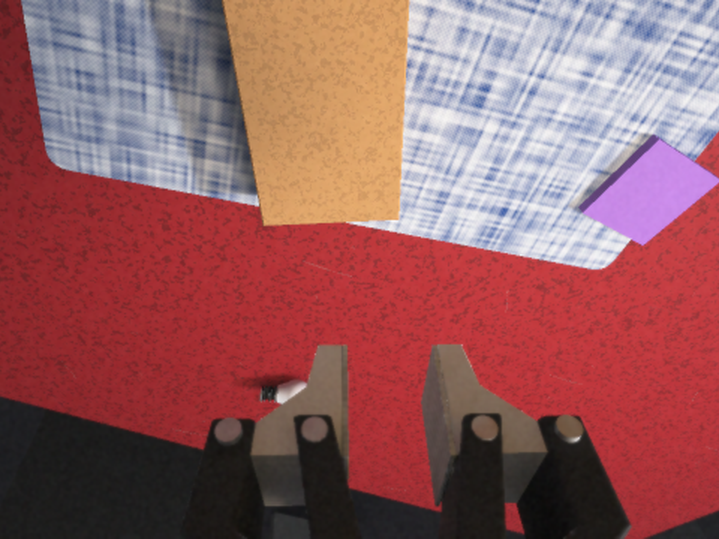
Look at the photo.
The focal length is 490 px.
Q: Does the tile at <649, 190> lie farther from the camera than the bulb at <282, 391>?
A: No
Q: Does the box at <322, 105> lie farther from the camera than the surface at <602, 205>?
A: No
Q: Does the surface at <226, 8> lie farther from the camera than the surface at <457, 238>?
A: No
Q: Does the surface at <641, 307> lie farther from the camera than the surface at <646, 422>?
A: No
Q: How far into the scene is the surface at <441, 234>, counting from the camera? Round it. Answer in a sentence.
A: From the lens, the surface at <441, 234> is about 11 inches away.
